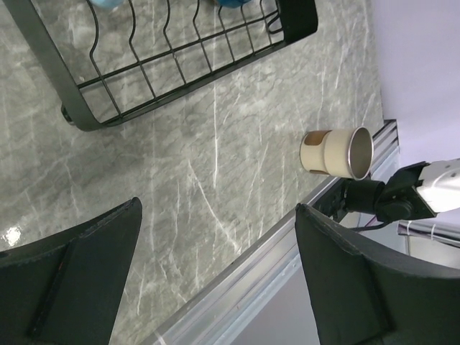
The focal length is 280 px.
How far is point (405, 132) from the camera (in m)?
0.691
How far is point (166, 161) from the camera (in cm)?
28.8
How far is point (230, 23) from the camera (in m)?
0.328
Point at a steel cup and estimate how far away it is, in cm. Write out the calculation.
Location: (338, 152)
Edge pixels: (299, 158), (373, 152)
Size in pixels = sqrt((373 - 299)**2 + (158 - 152)**2) = 74 px
Actual size ~ 11.0 cm
Depth = focal length * actual size / size in pixels = 280 * 11.0 / 74 = 41.6 cm
